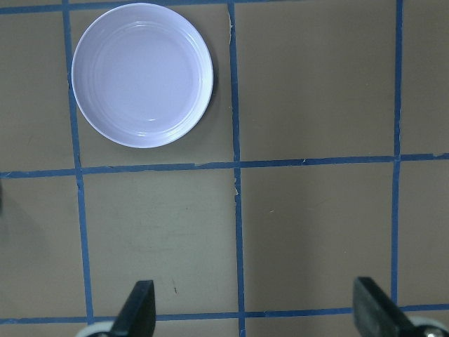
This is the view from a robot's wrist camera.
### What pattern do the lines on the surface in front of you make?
A grid of blue lines

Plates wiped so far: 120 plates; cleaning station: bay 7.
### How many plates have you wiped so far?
120 plates

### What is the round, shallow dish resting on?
The white dish is resting on a tan surface marked with blue lines.

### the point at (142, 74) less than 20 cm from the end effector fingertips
No

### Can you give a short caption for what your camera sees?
White plate on a blue-gridded tan surface

